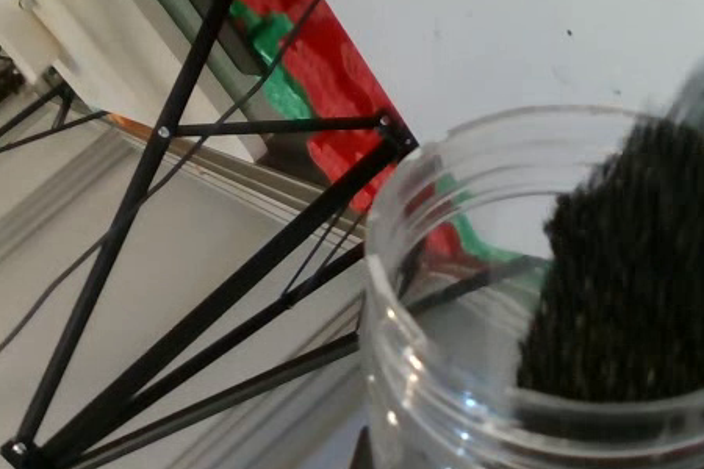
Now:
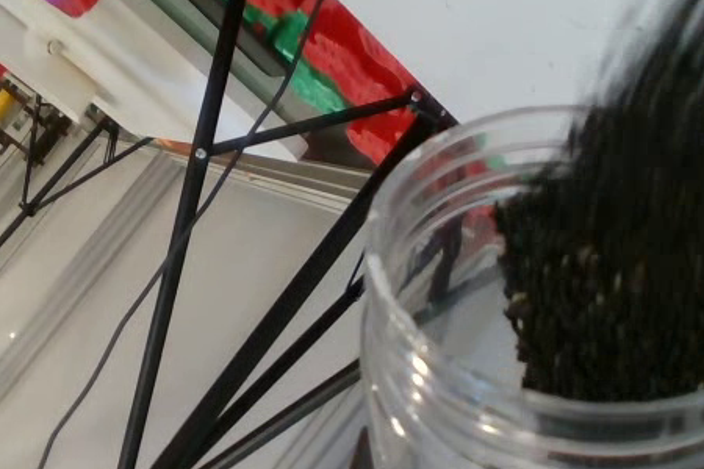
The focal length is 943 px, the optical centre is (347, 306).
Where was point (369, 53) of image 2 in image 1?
[347, 70]
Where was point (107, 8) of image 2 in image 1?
out of view
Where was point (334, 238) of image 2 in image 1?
[280, 241]
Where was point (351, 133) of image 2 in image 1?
[311, 146]
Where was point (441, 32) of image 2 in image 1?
[426, 60]
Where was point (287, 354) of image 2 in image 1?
[211, 348]
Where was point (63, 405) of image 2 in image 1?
out of view
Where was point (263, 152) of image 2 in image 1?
[222, 147]
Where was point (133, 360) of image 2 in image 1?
[46, 330]
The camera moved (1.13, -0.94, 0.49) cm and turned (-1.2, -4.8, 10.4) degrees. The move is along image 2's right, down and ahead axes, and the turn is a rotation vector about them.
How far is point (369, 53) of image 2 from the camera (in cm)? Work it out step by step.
Match in image 1: (347, 70)
Lens distortion: small
Corrected for the turn = (347, 70) rotated by (1.2, 4.8, -10.4) degrees = (381, 45)
Disparity in x = 381 − 369 = 12 px
Pixels from centre = 381 − 347 = 34 px
Depth = (focal length × move right − pixels from centre × move ahead) ÷ disparity = (943 × 1.13 − 34 × 0.49) ÷ 12 = (1065.59 − 16.66) ÷ 12 = 1048.93 ÷ 12 = 87.4 cm
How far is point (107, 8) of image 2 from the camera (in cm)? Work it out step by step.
Match in image 1: out of view, so can't triangulate
Depth ≈ 123.4 cm
